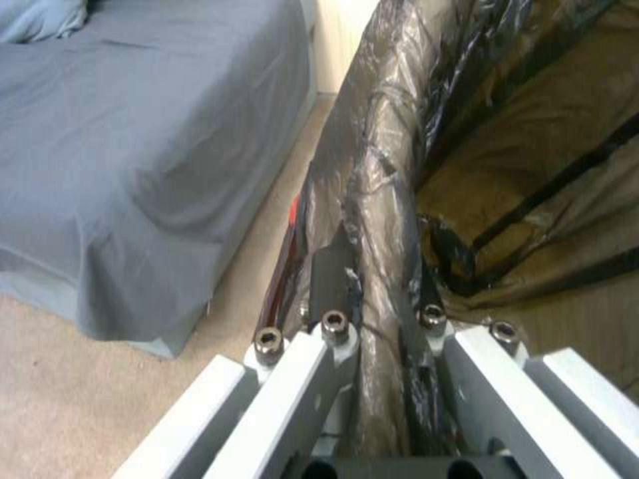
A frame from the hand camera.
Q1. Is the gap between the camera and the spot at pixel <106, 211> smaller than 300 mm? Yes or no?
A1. no

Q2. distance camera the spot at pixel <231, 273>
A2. 27.6 in

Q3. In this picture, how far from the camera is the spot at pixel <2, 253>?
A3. 18.2 in

